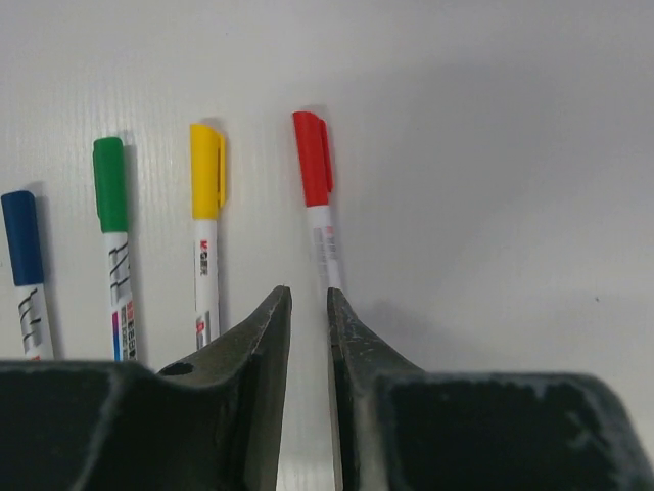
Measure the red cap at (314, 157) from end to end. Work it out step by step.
Actual size: about 4.0 cm
Opposite edges: (308, 112), (321, 205)
Size in pixels = sqrt((321 - 308)^2 + (205 - 112)^2) = 94 px
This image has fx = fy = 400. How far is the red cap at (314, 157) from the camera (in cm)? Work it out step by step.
Depth = focal length * actual size / size in pixels = 400 * 4.0 / 94 = 17.0 cm
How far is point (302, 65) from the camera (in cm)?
18.1
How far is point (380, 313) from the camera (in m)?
0.183
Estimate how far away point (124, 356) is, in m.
0.177
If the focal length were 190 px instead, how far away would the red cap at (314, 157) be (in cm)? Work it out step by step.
Depth = focal length * actual size / size in pixels = 190 * 4.0 / 94 = 8.1 cm
